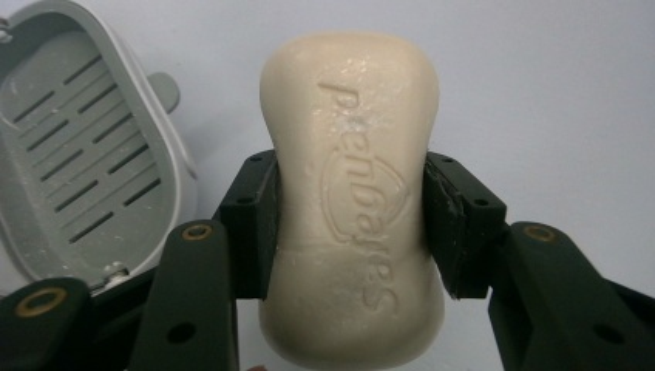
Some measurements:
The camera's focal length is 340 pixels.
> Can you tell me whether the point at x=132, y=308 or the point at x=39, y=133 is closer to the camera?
The point at x=132, y=308
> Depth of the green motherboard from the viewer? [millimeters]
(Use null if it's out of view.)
null
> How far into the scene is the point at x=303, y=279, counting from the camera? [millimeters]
Roughly 76 millimeters
